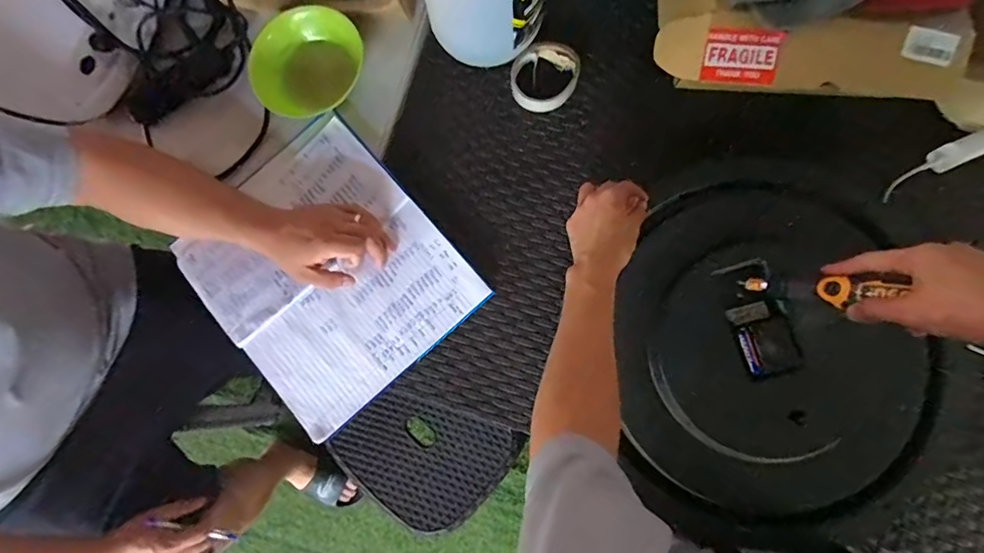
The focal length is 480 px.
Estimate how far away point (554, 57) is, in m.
0.619
